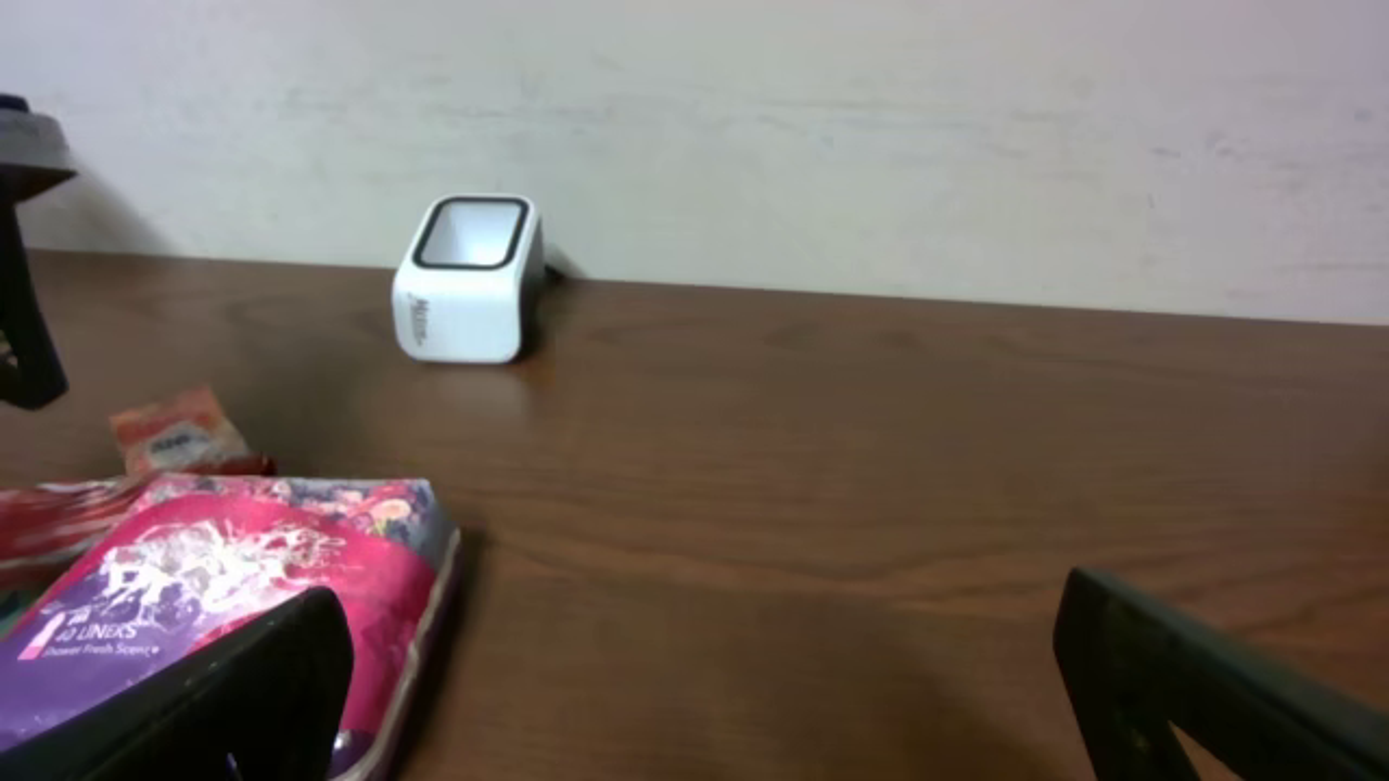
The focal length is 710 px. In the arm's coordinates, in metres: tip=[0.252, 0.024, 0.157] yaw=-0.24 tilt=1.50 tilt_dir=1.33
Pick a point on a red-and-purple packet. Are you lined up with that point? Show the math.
Red-and-purple packet: pixel (220, 569)
Spot straight below the gripper: below the image
Error right in the image ≈ -0.161 m
Error up in the image ≈ 0.113 m
Image right, in the arm's axes = (cos(yaw), sin(yaw)) = (cos(-0.24), sin(-0.24)) = (0.971, -0.238)
Image up, in the arm's axes = (-sin(yaw), cos(yaw)) = (0.238, 0.971)
Move = error right × image right + error up × image up = -0.161 × (0.971, -0.238) + 0.113 × (0.238, 0.971) = (-0.129, 0.148) m
Target = tip + move = (0.252, 0.024) + (-0.129, 0.148) = (0.123, 0.172) m
Length of the move = √((-0.129)² + 0.148²) = 0.196 m
Lined up (within 0.02 m)? 0.196 ≥ 0.02, so no
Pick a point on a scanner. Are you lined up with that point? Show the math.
Scanner: pixel (461, 278)
Spot straight below the gripper: below the image
Error right in the image ≈ -0.153 m
Error up in the image ≈ 0.378 m
Image right, in the arm's axes = (cos(yaw), sin(yaw)) = (cos(-0.24), sin(-0.24)) = (0.971, -0.238)
Image up, in the arm's axes = (-sin(yaw), cos(yaw)) = (0.238, 0.971)
Move = error right × image right + error up × image up = -0.153 × (0.971, -0.238) + 0.378 × (0.238, 0.971) = (-0.059, 0.403) m
Target = tip + move = (0.252, 0.024) + (-0.059, 0.403) = (0.193, 0.427) m
Length of the move = √((-0.059)² + 0.403²) = 0.407 m
Lined up (within 0.02 m)? 0.407 ≥ 0.02, so no
